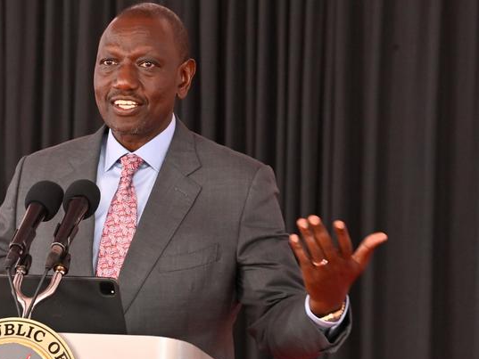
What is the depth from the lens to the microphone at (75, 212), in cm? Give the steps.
Opposite edges: (83, 179), (53, 269)
Actual size parallel to the image plane: about 14.4 cm
Size in pixels = sqrt((83 - 53)^2 + (269 - 179)^2) = 95 px
Focal length: about 4530 px
Depth = focal length * actual size / size in pixels = 4530 * 14.4 / 95 = 686.7 cm
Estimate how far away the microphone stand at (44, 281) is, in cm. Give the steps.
Opposite edges: (67, 249), (15, 303)
Actual size parallel to the image plane: about 11.2 cm
Size in pixels = sqrt((67 - 15)^2 + (303 - 249)^2) = 75 px
Depth = focal length * actual size / size in pixels = 4530 * 11.2 / 75 = 676.5 cm
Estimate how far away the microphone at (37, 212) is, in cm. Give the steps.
Opposite edges: (52, 181), (8, 270)
Actual size parallel to the image plane: about 14.9 cm
Size in pixels = sqrt((52 - 8)^2 + (270 - 181)^2) = 99 px
Depth = focal length * actual size / size in pixels = 4530 * 14.9 / 99 = 681.8 cm
